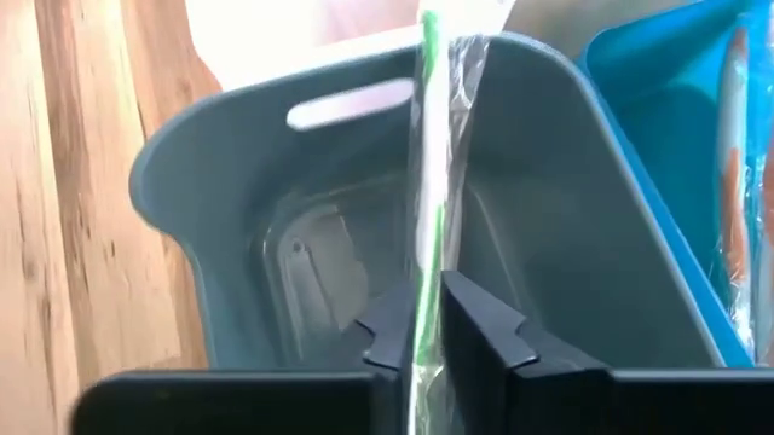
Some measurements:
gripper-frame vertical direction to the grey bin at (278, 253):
Down.
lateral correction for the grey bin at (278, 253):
Left.
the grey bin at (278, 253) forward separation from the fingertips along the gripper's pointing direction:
0.066 metres.
